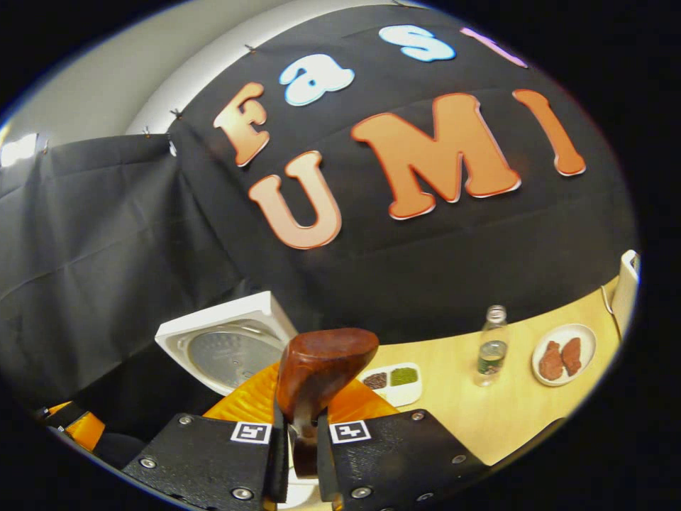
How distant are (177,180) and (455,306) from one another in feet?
4.157

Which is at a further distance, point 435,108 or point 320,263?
point 320,263

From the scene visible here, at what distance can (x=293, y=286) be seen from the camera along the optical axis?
2.781 feet

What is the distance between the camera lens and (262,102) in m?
0.580

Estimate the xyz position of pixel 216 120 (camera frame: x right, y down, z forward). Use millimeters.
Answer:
(-461, -632, 661)

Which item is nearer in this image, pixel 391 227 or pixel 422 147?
pixel 422 147

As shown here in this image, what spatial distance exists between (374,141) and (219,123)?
2.049 feet

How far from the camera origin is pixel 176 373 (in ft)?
2.261

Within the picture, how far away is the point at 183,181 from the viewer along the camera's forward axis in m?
0.851

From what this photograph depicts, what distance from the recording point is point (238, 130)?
0.653 meters

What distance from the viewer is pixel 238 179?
0.741 metres

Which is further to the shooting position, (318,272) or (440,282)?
(318,272)

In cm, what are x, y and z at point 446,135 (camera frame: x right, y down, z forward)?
(28.1, -33.0, 44.8)

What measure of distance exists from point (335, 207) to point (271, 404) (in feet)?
2.023

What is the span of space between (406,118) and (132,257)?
42.03 inches

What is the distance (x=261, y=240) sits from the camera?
2.686 ft

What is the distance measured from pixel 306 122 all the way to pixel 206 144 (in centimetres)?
49.9

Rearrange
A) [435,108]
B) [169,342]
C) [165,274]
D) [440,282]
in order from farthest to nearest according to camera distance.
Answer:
[165,274] → [440,282] → [435,108] → [169,342]

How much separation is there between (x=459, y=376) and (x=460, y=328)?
0.227 m

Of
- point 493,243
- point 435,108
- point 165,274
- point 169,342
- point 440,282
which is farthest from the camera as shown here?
point 165,274

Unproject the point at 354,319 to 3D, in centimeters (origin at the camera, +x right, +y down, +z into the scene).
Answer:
(5.6, 25.9, 78.8)

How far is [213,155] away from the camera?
0.742 m

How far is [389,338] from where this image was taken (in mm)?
761
